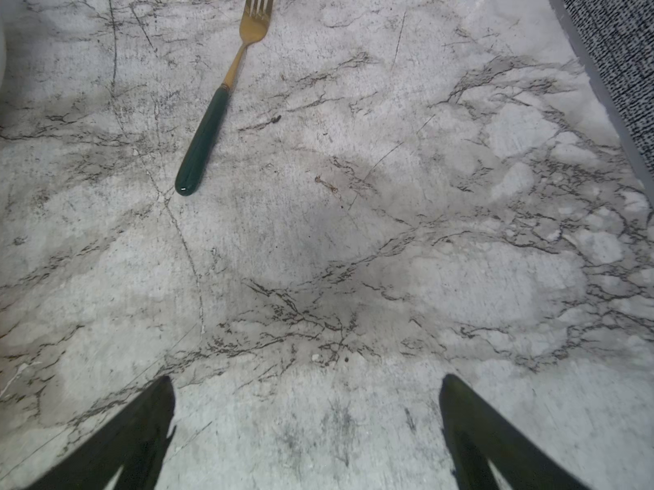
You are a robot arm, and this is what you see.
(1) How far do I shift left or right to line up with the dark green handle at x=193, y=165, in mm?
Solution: Left by 83 mm.
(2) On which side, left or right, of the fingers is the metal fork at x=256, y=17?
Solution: Left.
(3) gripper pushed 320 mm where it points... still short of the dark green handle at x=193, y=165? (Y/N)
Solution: N.
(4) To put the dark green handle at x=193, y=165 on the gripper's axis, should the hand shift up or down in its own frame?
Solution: Up.
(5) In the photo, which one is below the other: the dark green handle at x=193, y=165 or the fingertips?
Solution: The fingertips.
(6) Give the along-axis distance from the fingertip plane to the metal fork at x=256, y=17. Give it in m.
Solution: 0.234 m.
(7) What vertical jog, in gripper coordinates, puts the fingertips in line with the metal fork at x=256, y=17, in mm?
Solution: Up by 142 mm.
